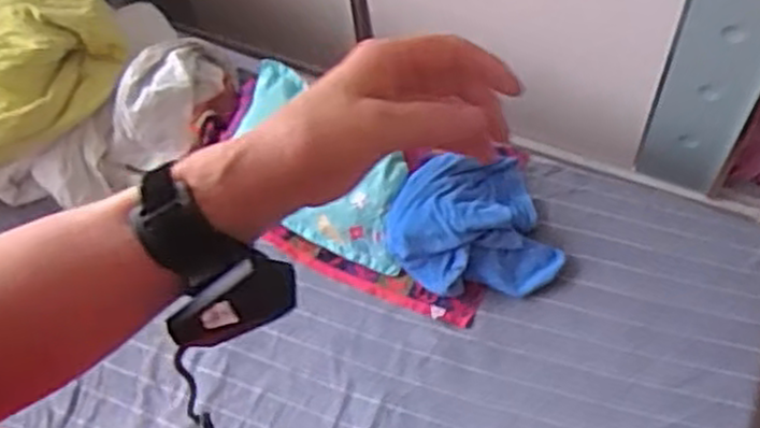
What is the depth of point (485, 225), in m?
1.381
